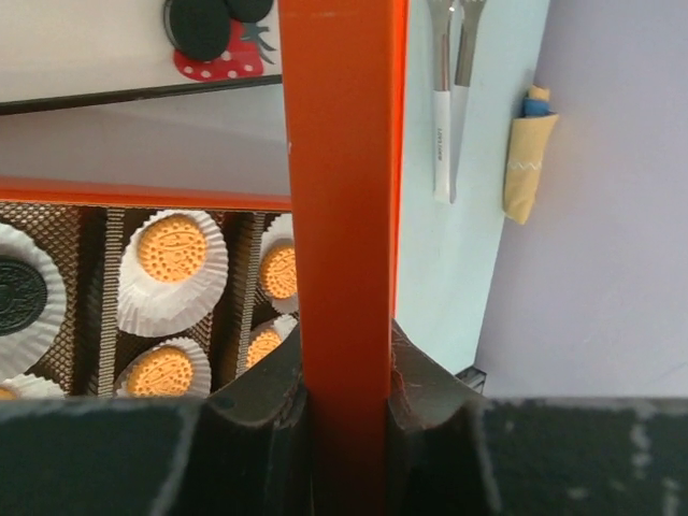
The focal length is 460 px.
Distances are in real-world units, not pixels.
point 43,278 ↔ point 376,91 distance: 279 mm
camera range to point 282,166: 404 mm
camera range to point 376,91: 65 mm
range to point 43,278: 274 mm
point 176,368 camera depth: 359 mm
foreground pick, point 79,145 vs point 462,349: Point 79,145
